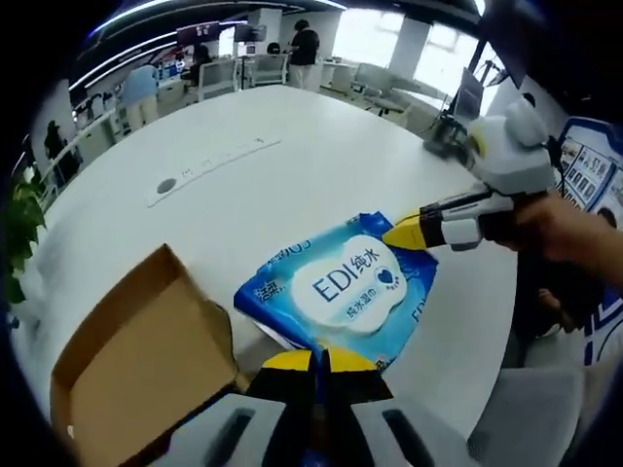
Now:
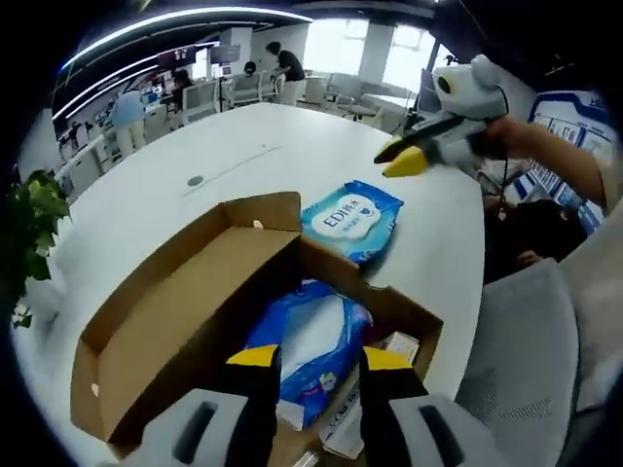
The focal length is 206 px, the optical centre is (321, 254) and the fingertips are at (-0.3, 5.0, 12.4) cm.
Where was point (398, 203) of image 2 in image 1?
[433, 268]
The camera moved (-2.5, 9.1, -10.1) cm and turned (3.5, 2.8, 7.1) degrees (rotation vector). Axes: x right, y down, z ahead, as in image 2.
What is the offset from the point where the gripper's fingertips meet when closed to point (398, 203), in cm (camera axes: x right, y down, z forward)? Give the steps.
Match in image 1: (433, 268)
Lens distortion: large, but it mostly cancels out here
Without the rotation = (433, 268) rotated by (-3.5, -2.8, -7.1) degrees = (422, 267)
Parallax in y = 267 - 203 = 64 px
Pixels from centre = 267 - 254 = 13 px
Depth = (focal length * move down - pixels from centre * move ahead) / parallax = (206 * 9.1 - 13 * (-10.1)) / 64 = (1874.6 - (-131.3)) / 64 = 2005.9 / 64 = 31.3 cm
Right of the camera: about 12.7 cm
Down from the camera: about -8.3 cm
Offset = (right, down, depth) - fingertips = (12.7, -8.3, 31.3) - (-0.3, 5.0, 12.4) = (13.0, -13.3, 18.9) cm
Is that point where the fingertips would close? no
